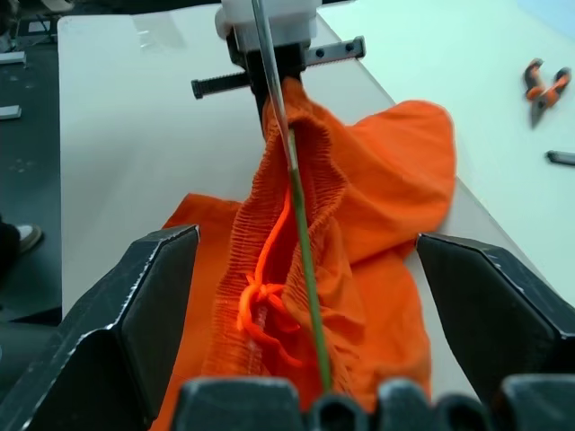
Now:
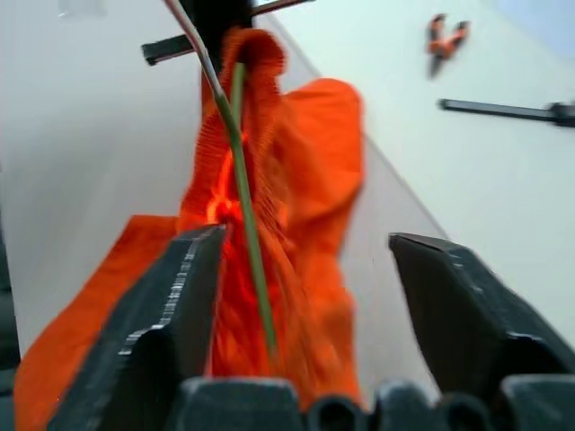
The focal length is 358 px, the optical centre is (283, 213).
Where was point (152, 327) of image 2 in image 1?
on the gripper
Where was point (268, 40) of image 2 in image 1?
moved
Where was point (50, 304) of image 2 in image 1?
hidden
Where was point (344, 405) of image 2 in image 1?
on the gripper
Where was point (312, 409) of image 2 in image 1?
on the gripper
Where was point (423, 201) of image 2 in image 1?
[534, 269]
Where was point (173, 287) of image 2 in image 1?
on the gripper
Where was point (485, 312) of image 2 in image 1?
on the gripper
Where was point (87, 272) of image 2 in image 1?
hidden
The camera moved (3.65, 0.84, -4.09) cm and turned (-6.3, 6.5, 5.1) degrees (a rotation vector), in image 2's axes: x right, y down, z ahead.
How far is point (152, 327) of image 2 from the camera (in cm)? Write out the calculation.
Match in image 1: it moves with the camera, so can't triangulate
Estimated depth ≈ 5.8 cm
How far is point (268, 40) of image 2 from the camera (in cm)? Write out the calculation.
Match in image 1: it moved, so can't triangulate
Estimated depth ≈ 17.0 cm
